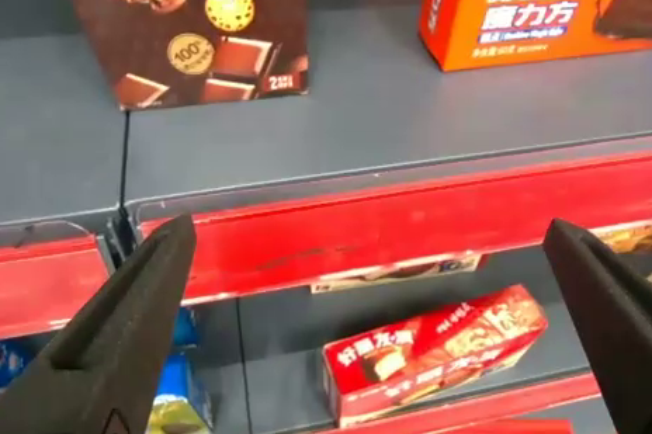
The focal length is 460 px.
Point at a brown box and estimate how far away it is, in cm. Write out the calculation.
Location: (194, 48)
Edges: (94, 51), (305, 51)
Size in the image = 305 - 94 = 211 px
Physical size ≈ 9.0 cm
Distance from the camera = focal length · physical size / size in the image = 460 · 9.0 / 211 = 19.6 cm
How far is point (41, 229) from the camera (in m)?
0.179
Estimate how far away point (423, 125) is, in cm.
21.4
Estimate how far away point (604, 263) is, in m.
0.105
